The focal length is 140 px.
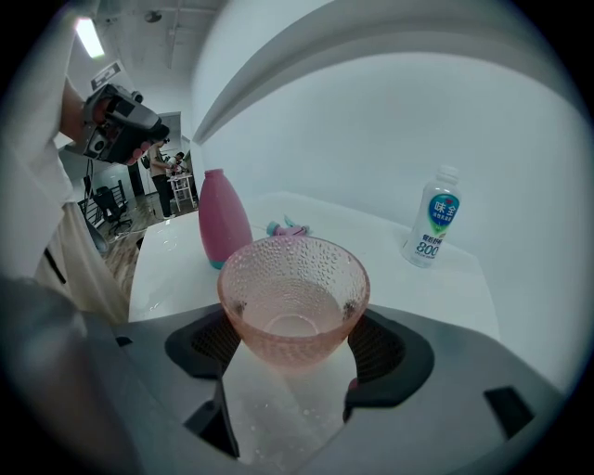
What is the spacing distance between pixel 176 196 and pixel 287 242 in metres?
4.084

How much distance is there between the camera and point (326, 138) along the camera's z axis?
49.1 centimetres

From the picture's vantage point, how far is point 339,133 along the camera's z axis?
44.4cm

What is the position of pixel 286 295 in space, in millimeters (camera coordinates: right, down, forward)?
(-6, 43, 99)

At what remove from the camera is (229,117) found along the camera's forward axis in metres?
1.028

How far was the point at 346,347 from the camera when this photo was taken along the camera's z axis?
4.72 inches

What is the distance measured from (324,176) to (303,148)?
175 mm

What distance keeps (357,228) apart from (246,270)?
13.18 inches

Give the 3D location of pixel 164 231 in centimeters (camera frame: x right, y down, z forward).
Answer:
(-38.8, -1.8, 33.0)

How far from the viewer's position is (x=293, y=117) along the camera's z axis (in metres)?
0.558

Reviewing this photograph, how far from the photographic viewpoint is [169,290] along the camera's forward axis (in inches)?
6.73

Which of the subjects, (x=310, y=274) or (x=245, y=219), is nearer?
(x=310, y=274)

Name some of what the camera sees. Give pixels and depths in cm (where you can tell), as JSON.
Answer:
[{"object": "tall pink container", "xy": [225, 220], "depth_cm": 18.7}, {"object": "pink dimpled glass cup", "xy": [292, 295]}, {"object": "clear plastic water bottle", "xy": [435, 218]}]

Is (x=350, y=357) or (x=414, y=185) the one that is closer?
(x=350, y=357)

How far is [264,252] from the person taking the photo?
0.295 ft

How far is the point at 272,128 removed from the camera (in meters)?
0.687

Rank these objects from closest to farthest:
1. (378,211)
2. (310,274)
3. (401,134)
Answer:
(310,274) < (401,134) < (378,211)

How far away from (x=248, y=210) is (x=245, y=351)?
423 millimetres
